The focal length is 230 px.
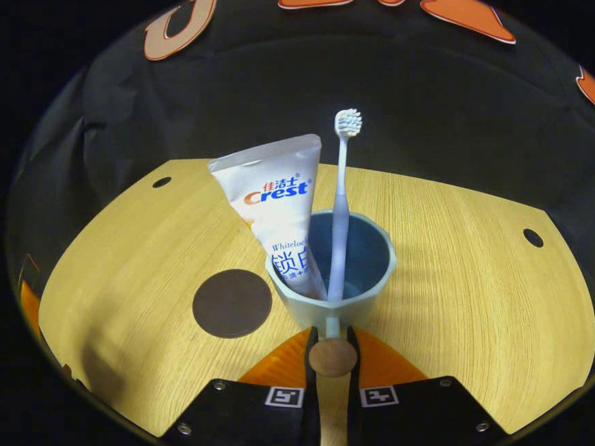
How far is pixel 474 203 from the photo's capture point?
1.081ft

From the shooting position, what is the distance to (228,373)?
150 millimetres

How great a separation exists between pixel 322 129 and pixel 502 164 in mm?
379

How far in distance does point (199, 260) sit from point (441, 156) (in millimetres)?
454

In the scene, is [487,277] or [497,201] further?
[497,201]

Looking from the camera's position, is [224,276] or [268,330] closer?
[268,330]

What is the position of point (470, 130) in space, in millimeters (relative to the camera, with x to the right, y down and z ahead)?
(293, -196, 267)

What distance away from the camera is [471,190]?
0.366 metres

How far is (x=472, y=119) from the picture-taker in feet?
0.809

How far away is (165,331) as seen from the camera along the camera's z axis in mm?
183

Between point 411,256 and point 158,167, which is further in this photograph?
point 158,167

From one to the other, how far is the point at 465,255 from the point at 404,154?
0.813ft

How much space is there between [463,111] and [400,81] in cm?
12.2

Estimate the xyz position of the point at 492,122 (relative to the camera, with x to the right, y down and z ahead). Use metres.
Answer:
(0.323, -0.213, 0.226)

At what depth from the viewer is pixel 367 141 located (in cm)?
38.4

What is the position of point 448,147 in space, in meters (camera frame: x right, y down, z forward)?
(0.272, -0.168, 0.318)

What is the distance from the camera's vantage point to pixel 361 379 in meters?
0.067

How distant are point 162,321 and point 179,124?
52.5cm

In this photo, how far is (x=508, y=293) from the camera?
17.1 centimetres

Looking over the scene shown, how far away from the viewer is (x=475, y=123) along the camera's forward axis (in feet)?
0.816

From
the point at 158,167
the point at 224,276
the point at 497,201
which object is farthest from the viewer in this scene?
the point at 158,167

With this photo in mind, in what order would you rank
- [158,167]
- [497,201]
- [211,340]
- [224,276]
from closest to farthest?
1. [211,340]
2. [224,276]
3. [497,201]
4. [158,167]

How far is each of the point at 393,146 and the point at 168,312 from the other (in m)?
0.465
